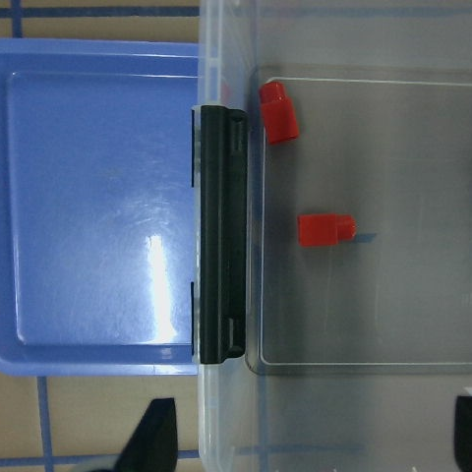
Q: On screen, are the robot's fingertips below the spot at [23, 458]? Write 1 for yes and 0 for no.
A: 0
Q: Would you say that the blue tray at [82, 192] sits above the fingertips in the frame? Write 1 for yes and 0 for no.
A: 1
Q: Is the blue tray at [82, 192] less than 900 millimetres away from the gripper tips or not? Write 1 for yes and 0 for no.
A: 1
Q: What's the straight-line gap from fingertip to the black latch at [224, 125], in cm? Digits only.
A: 20.7
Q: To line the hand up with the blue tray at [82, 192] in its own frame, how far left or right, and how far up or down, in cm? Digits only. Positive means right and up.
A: -22.2, 7.2
